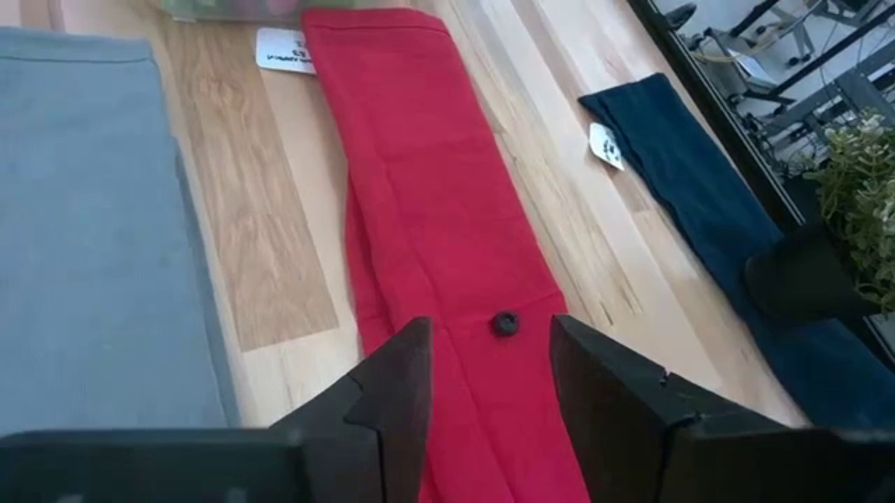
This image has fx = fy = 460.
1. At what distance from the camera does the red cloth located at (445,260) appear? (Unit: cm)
25.9 centimetres
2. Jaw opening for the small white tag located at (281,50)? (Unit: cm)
3.1 centimetres
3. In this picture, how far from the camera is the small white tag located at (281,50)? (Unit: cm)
28.4 centimetres
